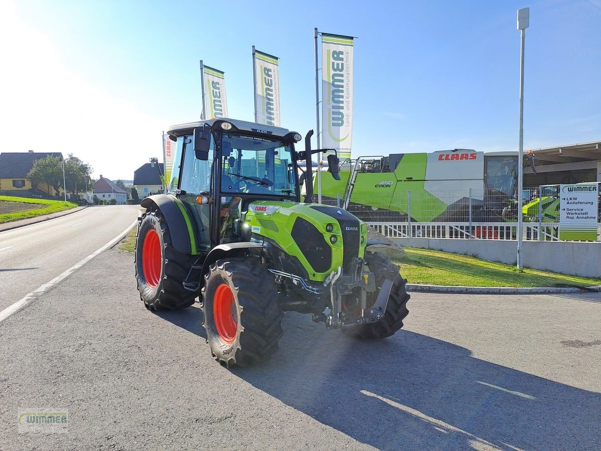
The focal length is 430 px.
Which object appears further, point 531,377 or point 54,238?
point 54,238

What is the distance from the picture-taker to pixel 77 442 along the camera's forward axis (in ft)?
9.52

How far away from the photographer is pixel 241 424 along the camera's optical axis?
3.19 meters

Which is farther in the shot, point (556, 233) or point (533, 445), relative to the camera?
point (556, 233)

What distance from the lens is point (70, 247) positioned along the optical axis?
43.8 ft

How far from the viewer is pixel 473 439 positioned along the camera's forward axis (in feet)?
10.0

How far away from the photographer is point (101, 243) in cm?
1462

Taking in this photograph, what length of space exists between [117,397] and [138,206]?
2250 inches

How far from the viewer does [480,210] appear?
1346cm

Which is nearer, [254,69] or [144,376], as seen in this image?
[144,376]

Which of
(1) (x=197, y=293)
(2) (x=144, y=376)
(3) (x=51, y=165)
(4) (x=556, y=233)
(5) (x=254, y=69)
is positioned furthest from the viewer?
(3) (x=51, y=165)

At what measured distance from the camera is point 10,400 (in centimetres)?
344

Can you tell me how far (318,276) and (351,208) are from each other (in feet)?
37.2

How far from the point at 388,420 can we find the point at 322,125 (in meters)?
11.0

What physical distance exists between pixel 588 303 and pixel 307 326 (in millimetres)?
5593

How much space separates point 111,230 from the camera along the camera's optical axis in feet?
65.1

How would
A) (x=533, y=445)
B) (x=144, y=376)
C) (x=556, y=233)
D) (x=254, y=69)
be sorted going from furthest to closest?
(x=254, y=69) > (x=556, y=233) > (x=144, y=376) > (x=533, y=445)

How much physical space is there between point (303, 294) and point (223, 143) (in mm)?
2146

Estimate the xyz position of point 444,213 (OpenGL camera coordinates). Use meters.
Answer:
(4.78, 0.39, -14.23)

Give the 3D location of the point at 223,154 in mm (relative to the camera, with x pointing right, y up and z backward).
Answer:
(-948, 868, -5270)

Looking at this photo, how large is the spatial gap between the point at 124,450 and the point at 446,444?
7.14 feet

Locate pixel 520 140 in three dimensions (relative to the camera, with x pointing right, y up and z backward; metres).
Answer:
(5.49, 2.12, -10.72)

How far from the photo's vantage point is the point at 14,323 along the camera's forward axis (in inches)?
211
